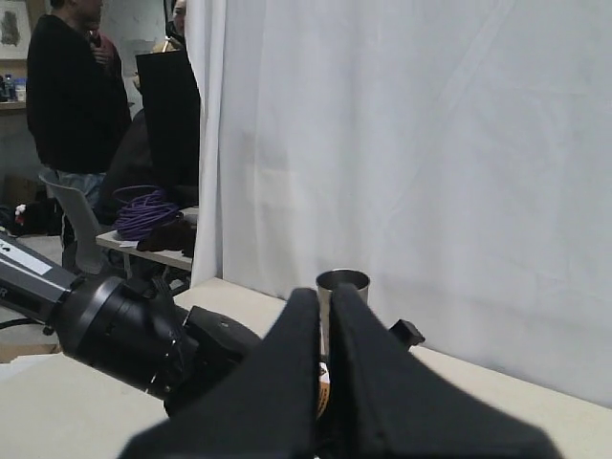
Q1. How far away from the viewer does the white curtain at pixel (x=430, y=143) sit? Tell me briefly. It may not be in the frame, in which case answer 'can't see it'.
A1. Roughly 74.2 centimeters from the viewpoint.

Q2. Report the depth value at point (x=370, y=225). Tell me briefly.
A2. About 83.5 centimeters from the camera.

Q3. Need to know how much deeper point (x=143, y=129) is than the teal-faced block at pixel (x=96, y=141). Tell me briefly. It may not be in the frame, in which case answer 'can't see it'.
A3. can't see it

